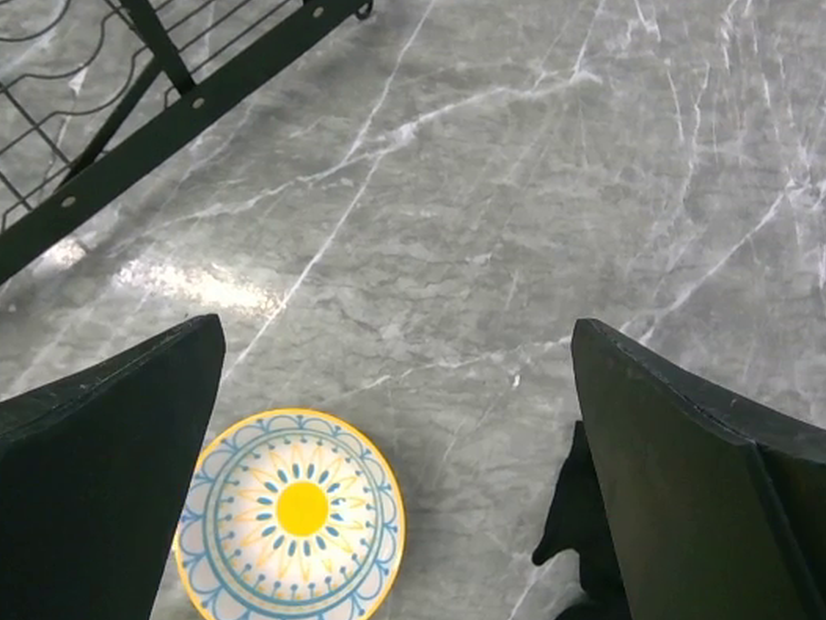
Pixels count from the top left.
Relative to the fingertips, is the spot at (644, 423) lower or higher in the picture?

The spot at (644, 423) is lower in the picture.

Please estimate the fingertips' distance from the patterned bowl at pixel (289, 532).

The patterned bowl at pixel (289, 532) lies roughly 27.5 centimeters from the fingertips.

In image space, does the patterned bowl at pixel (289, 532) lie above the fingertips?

No.

